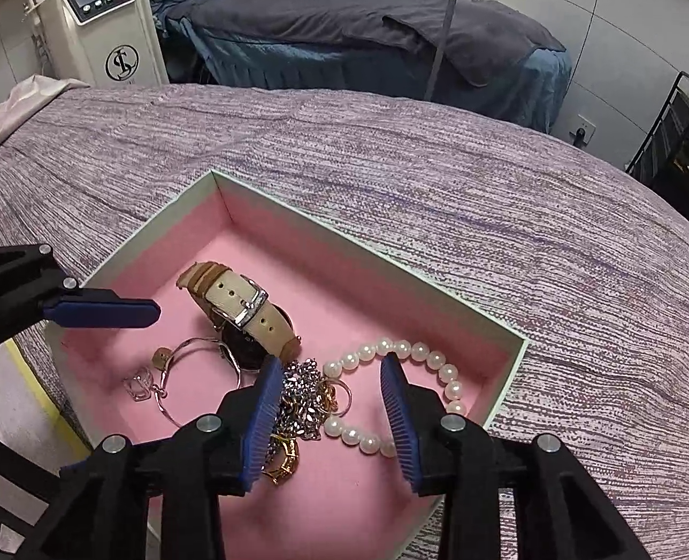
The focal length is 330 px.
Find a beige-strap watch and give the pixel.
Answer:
(237, 307)

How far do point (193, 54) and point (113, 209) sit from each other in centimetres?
132.4

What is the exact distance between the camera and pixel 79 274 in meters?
0.204

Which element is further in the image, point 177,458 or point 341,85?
point 341,85

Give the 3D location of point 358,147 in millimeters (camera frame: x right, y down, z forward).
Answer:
(12, -110, 259)

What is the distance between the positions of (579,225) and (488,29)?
55.9cm

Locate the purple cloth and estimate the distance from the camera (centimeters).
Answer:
(495, 194), 22.1 centimeters

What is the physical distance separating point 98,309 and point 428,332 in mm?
153

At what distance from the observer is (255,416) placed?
0.278 feet

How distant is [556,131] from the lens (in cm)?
97.7

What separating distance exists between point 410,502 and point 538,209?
0.681ft

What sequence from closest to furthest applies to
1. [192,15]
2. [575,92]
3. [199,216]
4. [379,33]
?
1. [199,216]
2. [379,33]
3. [575,92]
4. [192,15]

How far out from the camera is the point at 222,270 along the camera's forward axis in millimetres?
128

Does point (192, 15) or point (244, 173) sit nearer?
point (244, 173)

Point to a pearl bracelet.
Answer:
(419, 353)

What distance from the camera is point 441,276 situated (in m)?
0.188

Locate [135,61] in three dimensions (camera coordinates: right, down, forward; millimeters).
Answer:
(-726, -767, 781)

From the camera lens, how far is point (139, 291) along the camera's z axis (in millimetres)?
179

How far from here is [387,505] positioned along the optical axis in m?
0.122

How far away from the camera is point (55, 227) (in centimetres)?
23.0

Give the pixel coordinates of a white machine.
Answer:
(103,24)

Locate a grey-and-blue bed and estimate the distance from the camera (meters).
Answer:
[361, 33], 0.574 meters
